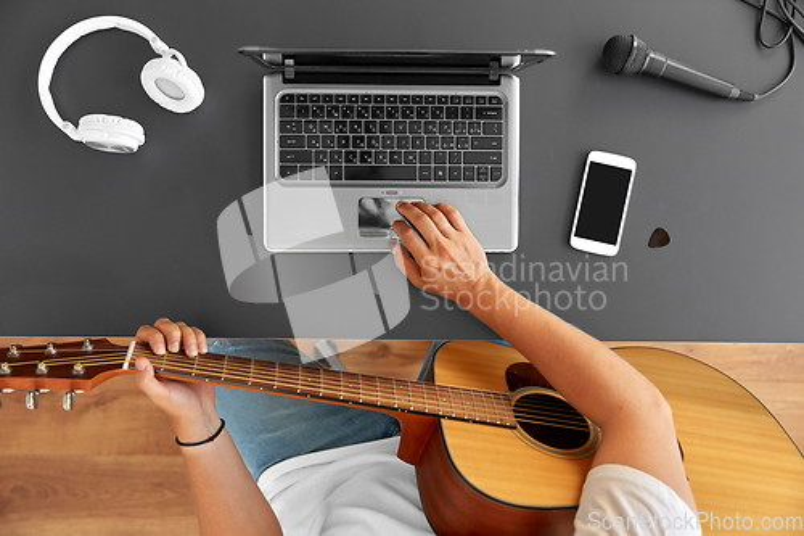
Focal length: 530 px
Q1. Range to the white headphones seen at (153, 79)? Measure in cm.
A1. That's 64.7 centimeters.

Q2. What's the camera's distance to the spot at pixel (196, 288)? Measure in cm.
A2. Close to 70.7 centimeters.

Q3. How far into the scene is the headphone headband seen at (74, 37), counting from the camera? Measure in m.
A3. Somewhere near 0.676 meters.

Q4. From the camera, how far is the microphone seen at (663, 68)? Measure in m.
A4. Depth: 0.701 meters.

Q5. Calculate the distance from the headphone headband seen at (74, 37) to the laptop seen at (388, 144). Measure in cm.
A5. Just about 42.2 centimeters.

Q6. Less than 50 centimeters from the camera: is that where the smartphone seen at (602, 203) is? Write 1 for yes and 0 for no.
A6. 0

